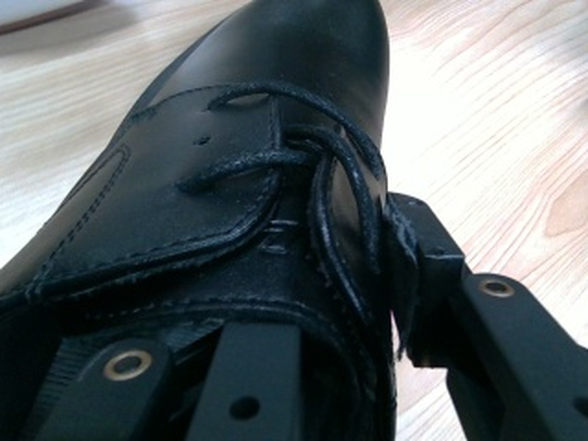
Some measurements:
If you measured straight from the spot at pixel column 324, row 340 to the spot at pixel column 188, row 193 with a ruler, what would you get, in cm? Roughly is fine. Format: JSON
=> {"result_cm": 4}
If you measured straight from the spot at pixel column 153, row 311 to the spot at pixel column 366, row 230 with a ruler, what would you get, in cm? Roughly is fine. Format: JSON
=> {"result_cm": 4}
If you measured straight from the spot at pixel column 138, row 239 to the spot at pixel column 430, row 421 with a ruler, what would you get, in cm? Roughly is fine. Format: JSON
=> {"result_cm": 15}
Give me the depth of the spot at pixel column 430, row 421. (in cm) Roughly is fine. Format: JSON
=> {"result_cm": 17}
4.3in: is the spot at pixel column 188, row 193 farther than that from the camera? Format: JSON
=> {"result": false}
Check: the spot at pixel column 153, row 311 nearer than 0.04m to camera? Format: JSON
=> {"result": false}
